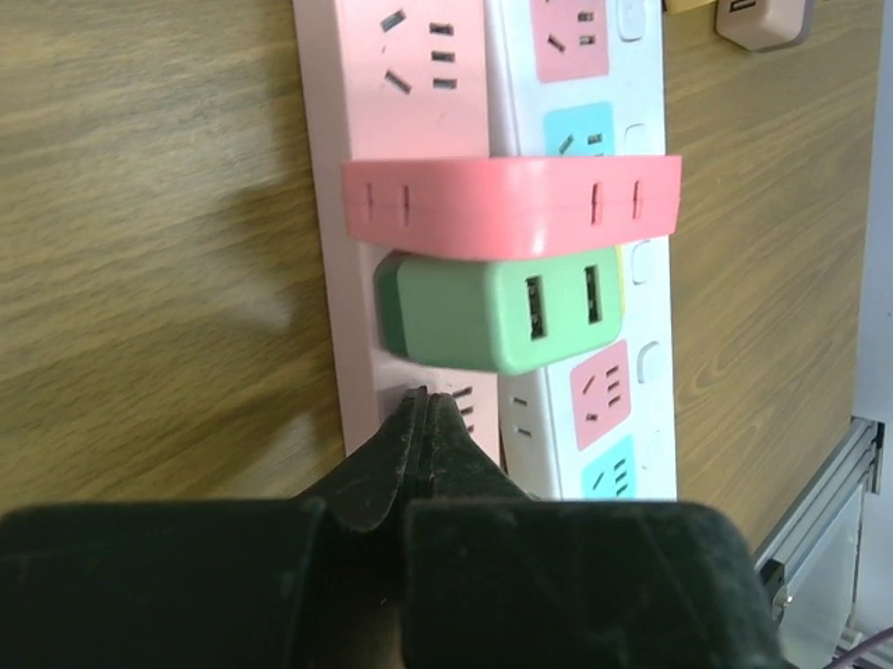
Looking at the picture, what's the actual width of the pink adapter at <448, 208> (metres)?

~0.016 metres.

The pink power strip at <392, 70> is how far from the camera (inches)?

~5.1 inches.

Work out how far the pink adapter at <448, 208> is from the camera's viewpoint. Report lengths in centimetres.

~9.0 centimetres.

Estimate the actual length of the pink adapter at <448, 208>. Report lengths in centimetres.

~6.9 centimetres.

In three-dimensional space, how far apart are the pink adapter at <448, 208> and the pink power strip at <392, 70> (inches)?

~2.3 inches.

